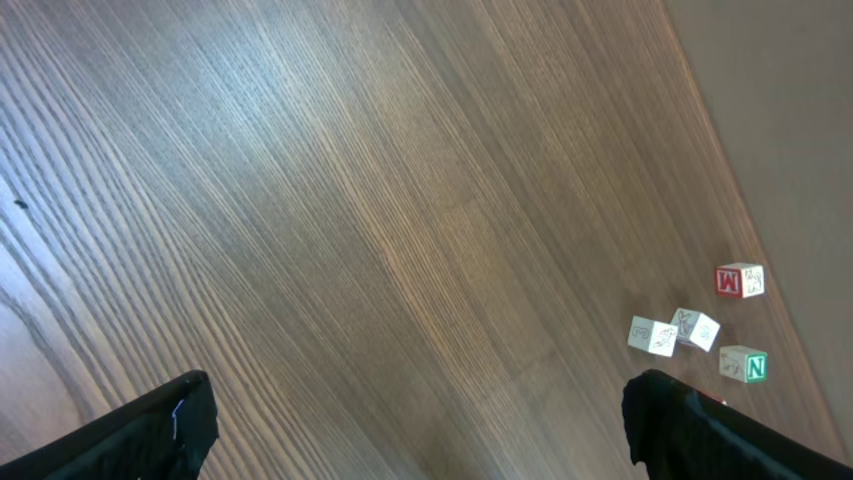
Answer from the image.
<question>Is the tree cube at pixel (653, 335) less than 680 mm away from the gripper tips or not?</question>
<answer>yes</answer>
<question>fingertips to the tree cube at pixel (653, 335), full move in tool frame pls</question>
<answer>right: 214 mm / down: 188 mm / forward: 258 mm</answer>
